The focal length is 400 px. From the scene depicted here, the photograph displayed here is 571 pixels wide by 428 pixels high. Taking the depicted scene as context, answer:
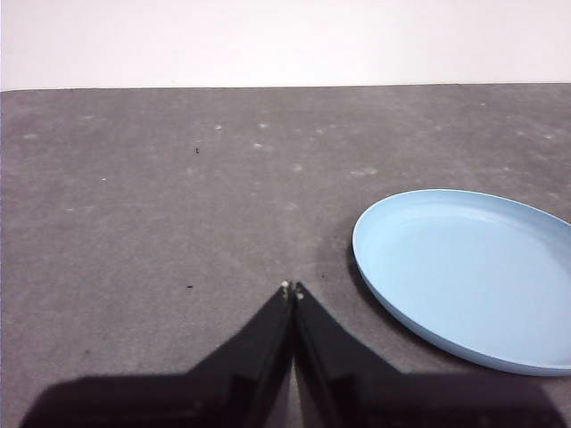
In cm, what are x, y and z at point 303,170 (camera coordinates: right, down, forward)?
(1.3, -5.1, 46.9)

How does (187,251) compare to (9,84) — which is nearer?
(187,251)

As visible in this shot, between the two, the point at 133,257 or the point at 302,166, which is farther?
the point at 302,166

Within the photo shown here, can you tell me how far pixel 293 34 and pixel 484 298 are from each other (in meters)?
0.581

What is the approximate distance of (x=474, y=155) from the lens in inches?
20.77

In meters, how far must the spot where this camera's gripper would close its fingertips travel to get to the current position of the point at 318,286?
0.175

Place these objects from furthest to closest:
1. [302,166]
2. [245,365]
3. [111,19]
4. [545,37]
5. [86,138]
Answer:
[545,37] > [111,19] > [86,138] > [302,166] > [245,365]

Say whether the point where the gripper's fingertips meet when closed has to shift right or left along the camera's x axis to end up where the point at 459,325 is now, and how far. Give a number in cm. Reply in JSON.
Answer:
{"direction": "right", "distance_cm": 11.2}

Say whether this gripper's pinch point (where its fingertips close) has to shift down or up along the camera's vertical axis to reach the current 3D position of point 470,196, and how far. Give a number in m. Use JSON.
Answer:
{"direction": "up", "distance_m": 0.044}

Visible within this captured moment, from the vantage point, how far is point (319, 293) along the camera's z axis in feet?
0.978

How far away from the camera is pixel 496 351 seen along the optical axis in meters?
0.255

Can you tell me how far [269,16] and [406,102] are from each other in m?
0.277

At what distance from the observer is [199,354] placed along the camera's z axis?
248mm

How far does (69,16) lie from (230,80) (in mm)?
267

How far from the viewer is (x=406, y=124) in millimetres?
614

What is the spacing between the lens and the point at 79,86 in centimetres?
69.2

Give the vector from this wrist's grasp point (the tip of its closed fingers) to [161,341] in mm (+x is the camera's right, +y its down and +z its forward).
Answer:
(-82, 53, 122)

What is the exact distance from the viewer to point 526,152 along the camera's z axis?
54.5cm

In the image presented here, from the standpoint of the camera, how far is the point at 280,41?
0.717 m

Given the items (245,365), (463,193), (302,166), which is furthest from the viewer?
(302,166)

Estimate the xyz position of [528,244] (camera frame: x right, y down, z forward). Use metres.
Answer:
(0.204, 0.026, 0.353)

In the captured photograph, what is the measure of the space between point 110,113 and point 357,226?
440 mm

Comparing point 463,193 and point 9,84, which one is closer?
point 463,193

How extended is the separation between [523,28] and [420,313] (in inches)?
29.83

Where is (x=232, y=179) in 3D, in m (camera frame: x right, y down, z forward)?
(-0.065, -0.038, 0.441)

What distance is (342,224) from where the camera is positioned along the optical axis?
378mm

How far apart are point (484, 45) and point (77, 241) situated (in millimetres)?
800
